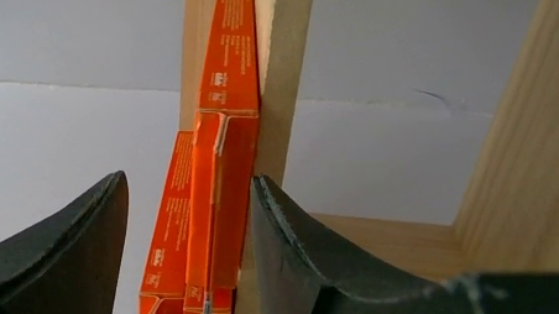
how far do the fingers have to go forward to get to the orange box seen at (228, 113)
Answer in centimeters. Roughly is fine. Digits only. 4
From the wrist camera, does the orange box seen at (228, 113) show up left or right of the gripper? right
